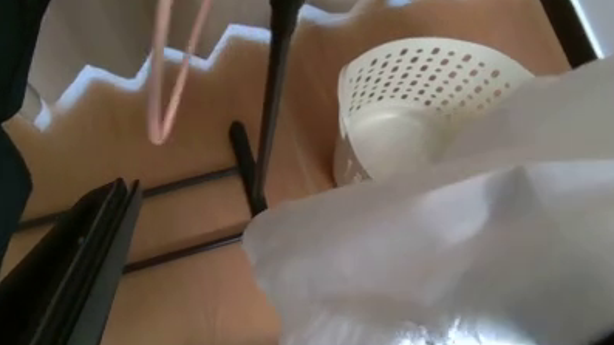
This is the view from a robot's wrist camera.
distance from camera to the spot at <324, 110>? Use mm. 1346 millimetres.
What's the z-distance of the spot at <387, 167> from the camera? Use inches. 49.7 inches.
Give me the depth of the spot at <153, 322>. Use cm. 111.6 centimetres.
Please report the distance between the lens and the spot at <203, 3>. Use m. 1.134 metres.
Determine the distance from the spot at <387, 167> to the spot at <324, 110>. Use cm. 23.0 centimetres.
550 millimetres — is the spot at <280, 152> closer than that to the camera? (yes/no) No.
